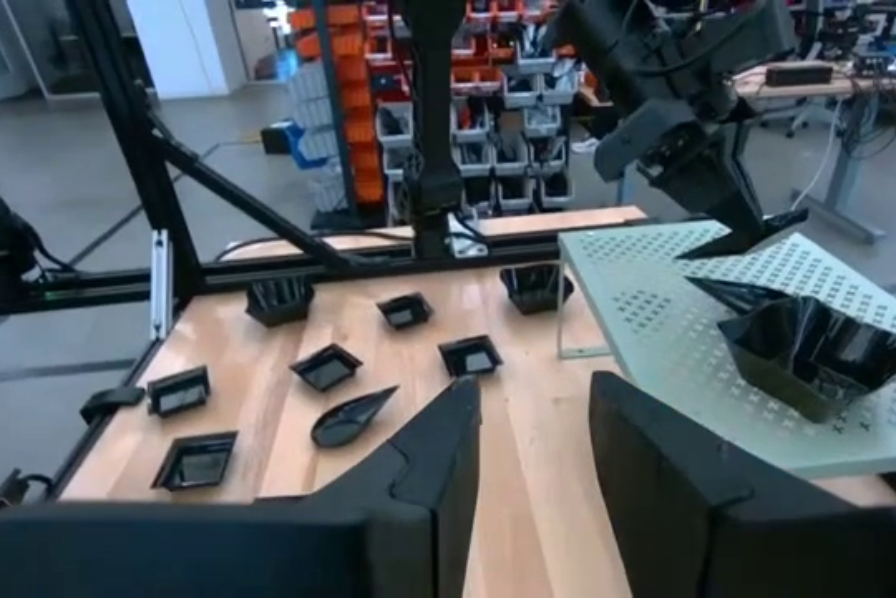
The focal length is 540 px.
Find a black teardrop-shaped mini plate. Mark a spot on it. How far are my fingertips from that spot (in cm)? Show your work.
Where the fingertips would meet: at (530, 392), depth ≈ 10.9 cm
Black teardrop-shaped mini plate: at (340, 424), depth ≈ 52.4 cm
Ahead = object depth - fingertip depth = 52.4 - 10.9 = 41.5 cm
Right of the fingertips ≈ -14.5 cm
Down from the fingertips ≈ 10.2 cm
Total distance = sqrt(ahead^2 + right^2 + down^2) = sqrt(41.5^2 + (-14.5)^2 + 10.2^2) = 45.1 cm
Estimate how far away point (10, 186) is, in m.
3.710
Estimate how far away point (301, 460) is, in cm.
49.8
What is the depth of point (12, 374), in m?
2.026
